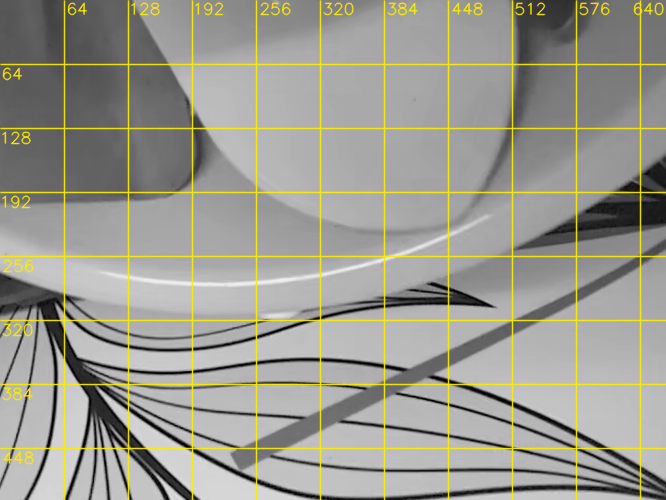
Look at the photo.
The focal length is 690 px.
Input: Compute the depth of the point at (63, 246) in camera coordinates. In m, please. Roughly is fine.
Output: 0.16 metres
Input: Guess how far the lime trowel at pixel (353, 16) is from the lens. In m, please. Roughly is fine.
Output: 0.15 metres
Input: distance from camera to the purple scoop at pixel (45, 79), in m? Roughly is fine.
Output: 0.17 metres
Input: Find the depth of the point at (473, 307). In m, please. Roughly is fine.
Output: 0.33 metres
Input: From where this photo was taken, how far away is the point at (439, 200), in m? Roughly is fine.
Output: 0.16 metres
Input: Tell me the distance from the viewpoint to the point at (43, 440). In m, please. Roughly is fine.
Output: 0.33 metres
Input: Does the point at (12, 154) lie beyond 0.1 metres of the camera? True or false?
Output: true
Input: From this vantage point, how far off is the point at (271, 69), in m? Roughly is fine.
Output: 0.15 metres
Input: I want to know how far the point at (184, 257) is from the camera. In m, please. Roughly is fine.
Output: 0.17 metres
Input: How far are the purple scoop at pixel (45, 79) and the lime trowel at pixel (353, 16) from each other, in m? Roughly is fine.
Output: 0.08 metres
